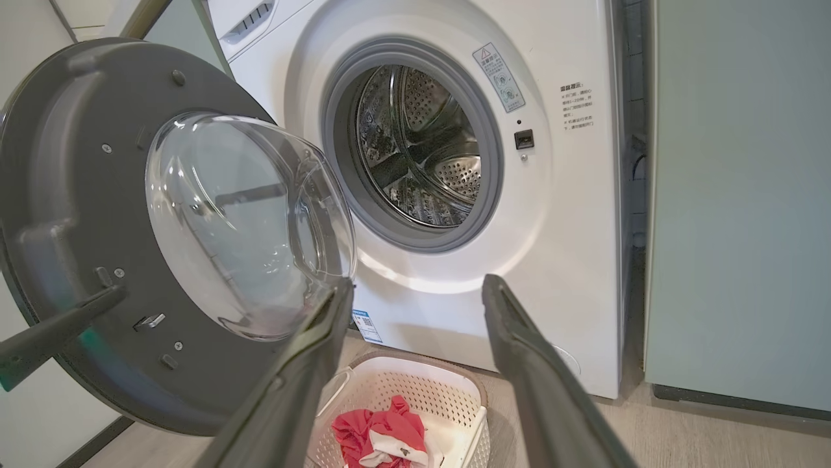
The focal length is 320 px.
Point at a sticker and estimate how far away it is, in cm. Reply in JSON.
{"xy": [499, 77], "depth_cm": 37.8}
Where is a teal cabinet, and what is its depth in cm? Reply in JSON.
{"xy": [740, 195], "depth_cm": 31.3}
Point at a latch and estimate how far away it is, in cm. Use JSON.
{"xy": [150, 320], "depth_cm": 21.9}
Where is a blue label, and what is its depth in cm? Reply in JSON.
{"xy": [367, 325], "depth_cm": 81.8}
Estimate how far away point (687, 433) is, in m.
0.48
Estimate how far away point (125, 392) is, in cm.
20.7
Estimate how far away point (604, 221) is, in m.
0.39
